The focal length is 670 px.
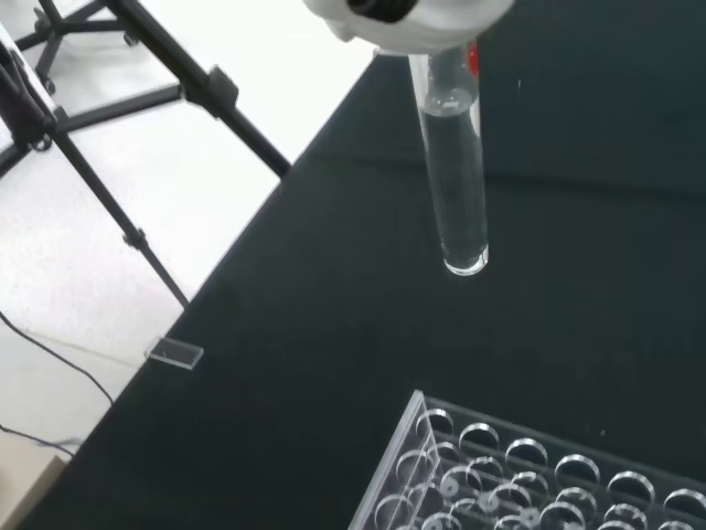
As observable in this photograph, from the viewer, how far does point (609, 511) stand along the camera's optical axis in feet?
1.213

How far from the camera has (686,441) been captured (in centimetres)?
39.5

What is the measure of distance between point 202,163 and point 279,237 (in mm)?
1294

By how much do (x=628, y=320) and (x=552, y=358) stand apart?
60 millimetres

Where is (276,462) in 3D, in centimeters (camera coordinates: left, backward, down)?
(5.2, -44.0, 12.8)

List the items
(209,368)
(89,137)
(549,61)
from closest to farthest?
1. (209,368)
2. (549,61)
3. (89,137)

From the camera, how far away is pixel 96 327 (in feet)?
4.985

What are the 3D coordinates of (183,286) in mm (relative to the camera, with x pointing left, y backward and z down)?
(381, -1493, 45)

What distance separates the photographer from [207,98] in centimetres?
62.5

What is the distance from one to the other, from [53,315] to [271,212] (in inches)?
45.35

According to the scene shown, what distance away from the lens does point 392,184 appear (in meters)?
0.614

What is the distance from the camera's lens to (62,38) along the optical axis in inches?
87.83

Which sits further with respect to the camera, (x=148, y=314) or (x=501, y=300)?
(x=148, y=314)

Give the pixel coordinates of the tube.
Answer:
(452, 177)

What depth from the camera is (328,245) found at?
575 mm

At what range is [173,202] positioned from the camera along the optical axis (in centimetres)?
172.3

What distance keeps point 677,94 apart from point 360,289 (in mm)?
351

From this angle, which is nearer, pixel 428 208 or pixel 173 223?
pixel 428 208
